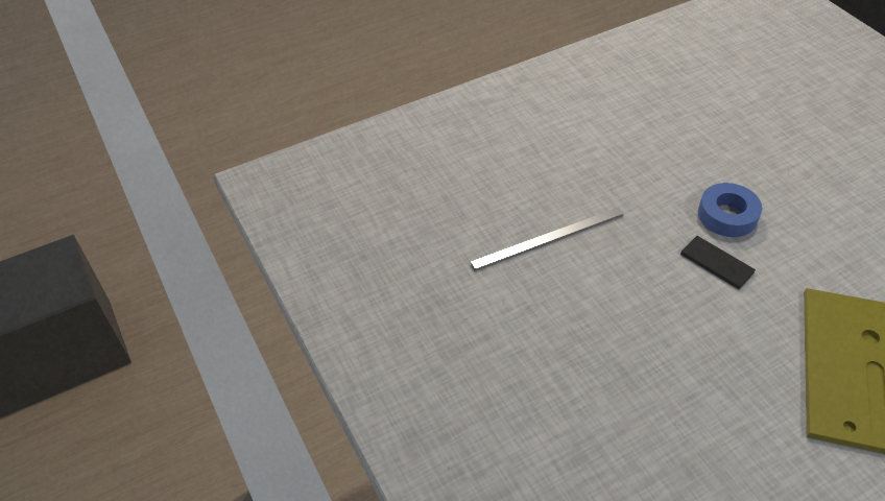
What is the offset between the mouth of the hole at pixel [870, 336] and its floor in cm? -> Approx. 0.6 centimetres
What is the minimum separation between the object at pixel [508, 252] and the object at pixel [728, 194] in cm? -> Approx. 8.2 centimetres
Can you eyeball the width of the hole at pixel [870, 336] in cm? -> Approx. 1.7 centimetres
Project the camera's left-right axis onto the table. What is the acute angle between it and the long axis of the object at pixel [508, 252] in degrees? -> Approx. 25 degrees
